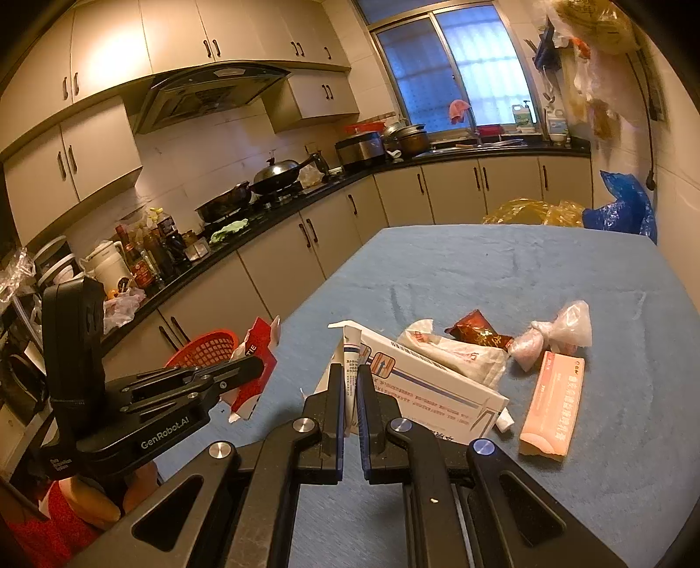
**What distance is the white bag at (x=451, y=353) from the camera at (cm)? Answer in JSON.**
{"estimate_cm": 21.6}

**Say the depth of the white blue-striped box at (x=438, y=393). I need it in cm. Answer in JSON.**
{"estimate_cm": 13.4}

**What's the z-distance of the pink box at (x=554, y=406) from the camera (cm)? Answer in JSON.**
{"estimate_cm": 15.6}

**Kindly provide the distance between the red carton at (x=257, y=346) and the white bag at (x=451, y=353). I need it in cm. Answer in JSON.**
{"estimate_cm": 16.1}

**How far from the camera would you say the spot at (x=487, y=192) is (cm)? Answer in JSON.**
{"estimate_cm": 131.1}

**Which is farther from the spot the photo was taken from, the red carton at (x=257, y=346) or the brown wrapper at (x=477, y=334)? Answer in JSON.**
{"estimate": "brown wrapper"}

**Camera distance of the spot at (x=437, y=111) (cm)? Answer in JSON.**
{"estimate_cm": 169.2}

**how far is the brown wrapper at (x=477, y=334) from the spot at (x=394, y=239) in real life
I need it in cm. Answer in JSON.**
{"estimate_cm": 39.4}

